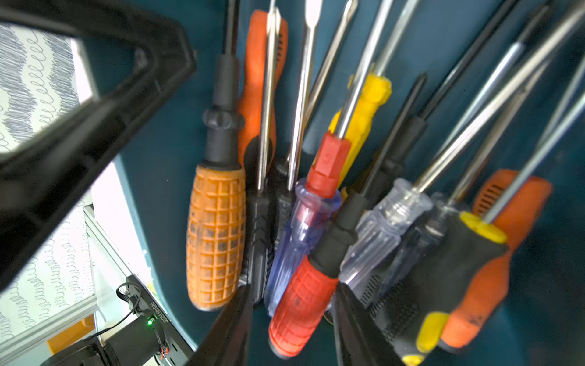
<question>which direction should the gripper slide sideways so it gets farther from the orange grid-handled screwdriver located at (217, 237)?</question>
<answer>right</answer>
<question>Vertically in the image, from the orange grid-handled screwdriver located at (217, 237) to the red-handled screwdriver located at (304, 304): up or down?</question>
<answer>down</answer>
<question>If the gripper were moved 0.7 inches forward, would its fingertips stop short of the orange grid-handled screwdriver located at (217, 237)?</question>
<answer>no</answer>
